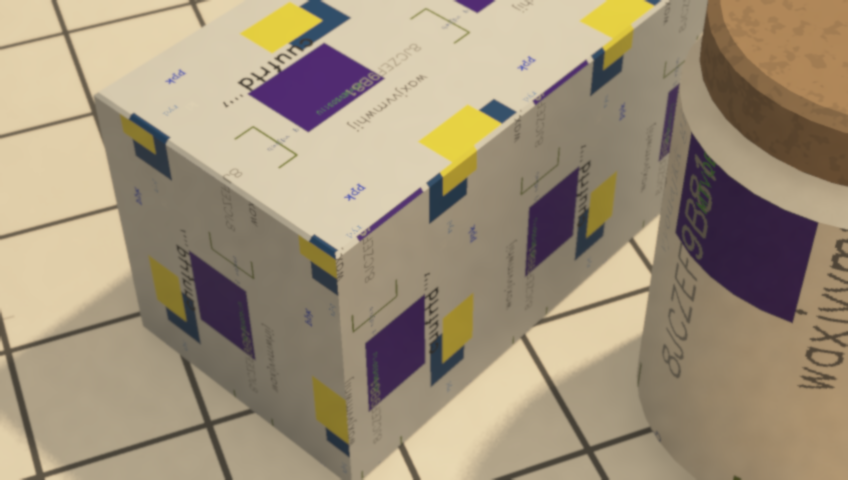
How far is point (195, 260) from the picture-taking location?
0.314 metres

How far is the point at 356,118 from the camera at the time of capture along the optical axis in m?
0.298

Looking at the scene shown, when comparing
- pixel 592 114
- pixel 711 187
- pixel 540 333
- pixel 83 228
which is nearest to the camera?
pixel 711 187

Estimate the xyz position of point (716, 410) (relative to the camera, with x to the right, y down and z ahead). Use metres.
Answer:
(0.058, 0.034, 0.300)

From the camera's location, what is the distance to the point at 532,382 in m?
0.344

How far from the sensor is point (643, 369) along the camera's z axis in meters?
0.326

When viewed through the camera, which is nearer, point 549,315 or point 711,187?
point 711,187

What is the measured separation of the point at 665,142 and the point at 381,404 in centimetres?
10.0

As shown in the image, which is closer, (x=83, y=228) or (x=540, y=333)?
(x=540, y=333)

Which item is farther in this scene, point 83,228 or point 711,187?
point 83,228

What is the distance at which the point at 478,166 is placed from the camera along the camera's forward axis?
0.970 ft

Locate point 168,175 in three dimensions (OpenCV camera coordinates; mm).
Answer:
(-51, -13, 301)

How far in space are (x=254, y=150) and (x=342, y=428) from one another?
0.061 metres

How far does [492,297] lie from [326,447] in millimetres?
49

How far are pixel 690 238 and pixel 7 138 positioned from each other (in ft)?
0.669

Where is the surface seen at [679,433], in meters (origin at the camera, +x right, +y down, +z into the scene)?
(0.053, 0.040, 0.315)

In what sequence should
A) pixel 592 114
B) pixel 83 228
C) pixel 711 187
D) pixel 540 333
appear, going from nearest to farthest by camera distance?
pixel 711 187 < pixel 592 114 < pixel 540 333 < pixel 83 228

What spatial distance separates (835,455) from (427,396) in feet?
0.287

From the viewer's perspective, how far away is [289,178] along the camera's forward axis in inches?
11.25

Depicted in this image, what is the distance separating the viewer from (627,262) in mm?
370

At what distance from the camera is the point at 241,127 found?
0.296 meters

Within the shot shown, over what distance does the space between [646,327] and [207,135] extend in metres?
0.101

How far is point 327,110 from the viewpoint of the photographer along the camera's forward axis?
0.299 m
